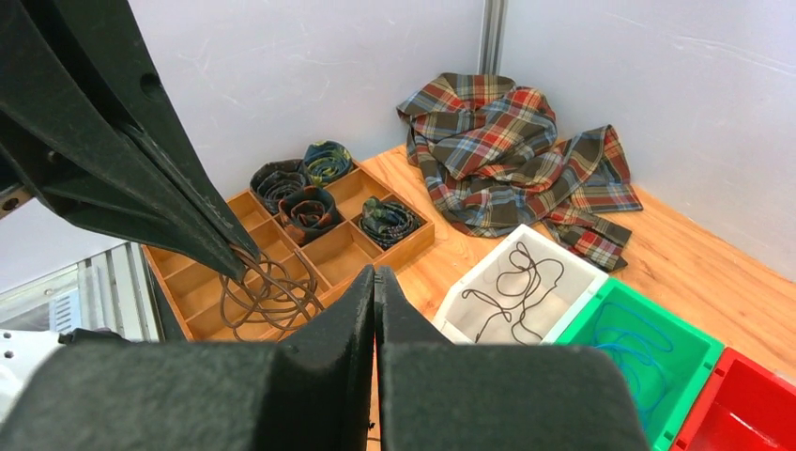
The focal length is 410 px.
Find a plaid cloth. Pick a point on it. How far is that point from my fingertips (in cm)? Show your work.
Where the fingertips would meet: pixel (378, 276), depth ≈ 14.9 cm
Plaid cloth: pixel (510, 178), depth ≈ 64.4 cm
Forward = object depth − fingertip depth = 64.4 − 14.9 = 49.5 cm
Right of the fingertips ≈ 19.1 cm
Down from the fingertips ≈ -9.0 cm
Straight-line distance = √(forward² + right² + down²) = √(49.5² + 19.1² + (-9.0)²) = 53.8 cm
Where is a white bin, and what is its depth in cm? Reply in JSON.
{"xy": [565, 279], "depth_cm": 49.1}
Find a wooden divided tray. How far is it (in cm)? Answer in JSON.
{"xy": [344, 249], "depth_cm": 61.0}
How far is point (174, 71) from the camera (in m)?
0.541
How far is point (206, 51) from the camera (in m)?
0.546
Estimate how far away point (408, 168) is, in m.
0.734
